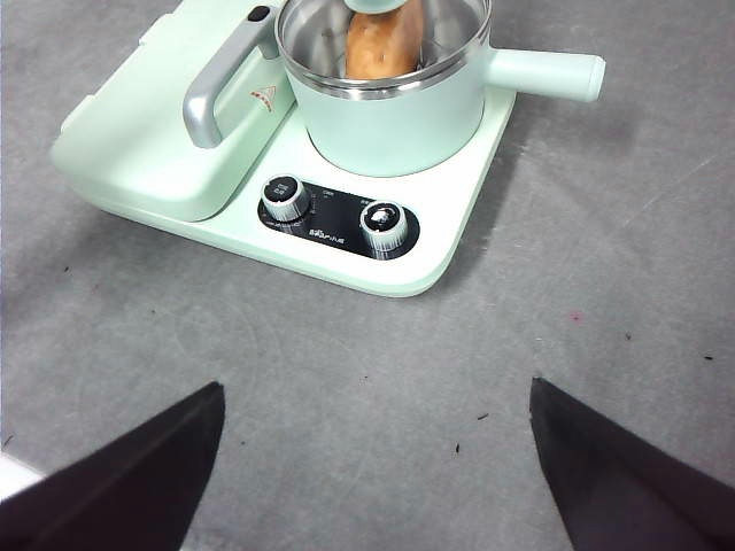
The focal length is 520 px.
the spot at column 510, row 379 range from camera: 0.376 m
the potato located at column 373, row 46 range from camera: 0.380 m
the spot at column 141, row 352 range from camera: 0.431 m
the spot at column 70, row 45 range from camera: 0.684 m
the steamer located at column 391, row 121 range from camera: 0.364 m
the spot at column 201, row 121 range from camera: 0.395 m
